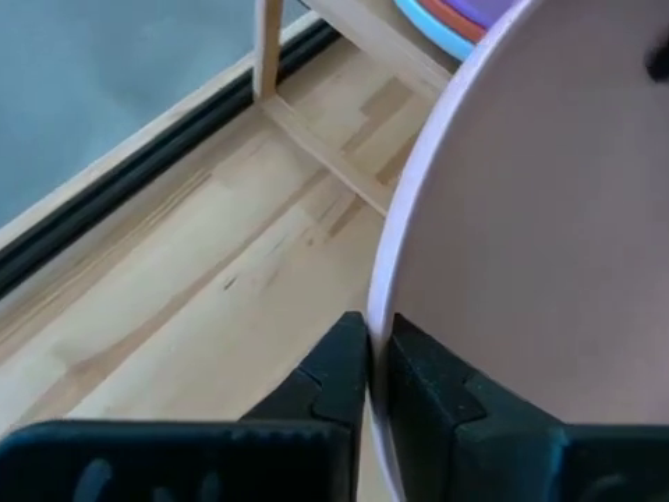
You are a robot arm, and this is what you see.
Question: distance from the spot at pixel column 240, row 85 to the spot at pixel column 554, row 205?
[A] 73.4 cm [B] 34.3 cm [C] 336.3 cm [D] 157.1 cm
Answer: [B]

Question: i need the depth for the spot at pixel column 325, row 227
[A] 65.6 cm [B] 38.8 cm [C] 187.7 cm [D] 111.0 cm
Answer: [B]

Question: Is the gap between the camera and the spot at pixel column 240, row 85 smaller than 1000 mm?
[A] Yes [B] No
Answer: [A]

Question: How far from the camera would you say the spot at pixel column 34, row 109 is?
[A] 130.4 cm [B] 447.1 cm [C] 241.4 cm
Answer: [A]

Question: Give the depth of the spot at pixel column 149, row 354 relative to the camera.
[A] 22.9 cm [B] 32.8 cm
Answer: [B]

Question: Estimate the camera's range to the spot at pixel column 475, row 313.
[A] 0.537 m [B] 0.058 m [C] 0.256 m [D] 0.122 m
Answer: [D]

